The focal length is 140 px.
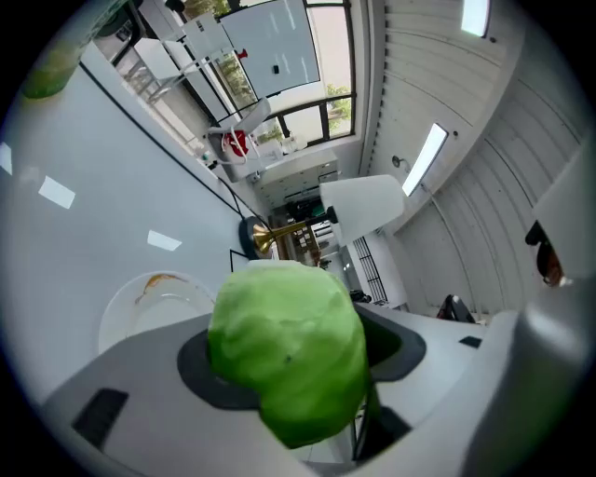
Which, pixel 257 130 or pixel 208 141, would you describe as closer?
pixel 208 141

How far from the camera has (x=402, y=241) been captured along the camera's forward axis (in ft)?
9.577

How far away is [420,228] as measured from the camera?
7.134 ft

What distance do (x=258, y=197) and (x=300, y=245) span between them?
176.3 centimetres

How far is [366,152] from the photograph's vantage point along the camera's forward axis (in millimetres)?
2851

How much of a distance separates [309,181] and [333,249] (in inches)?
176.42

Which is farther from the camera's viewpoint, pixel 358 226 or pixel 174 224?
pixel 358 226

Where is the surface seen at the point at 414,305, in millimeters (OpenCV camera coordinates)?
(2710, 1578, 2598)

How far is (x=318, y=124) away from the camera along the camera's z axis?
7.811 ft

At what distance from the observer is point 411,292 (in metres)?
2.790

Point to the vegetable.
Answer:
[289,353]

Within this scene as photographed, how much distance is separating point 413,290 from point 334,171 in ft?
10.863

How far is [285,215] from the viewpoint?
3.832m

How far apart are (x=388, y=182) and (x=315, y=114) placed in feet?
9.669

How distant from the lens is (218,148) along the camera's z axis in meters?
0.886

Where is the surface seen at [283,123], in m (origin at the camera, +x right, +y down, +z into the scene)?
(-0.321, -2.195, 2.222)

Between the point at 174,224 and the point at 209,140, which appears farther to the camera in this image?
the point at 209,140

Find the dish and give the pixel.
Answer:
[150,304]

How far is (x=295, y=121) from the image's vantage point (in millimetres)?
2244
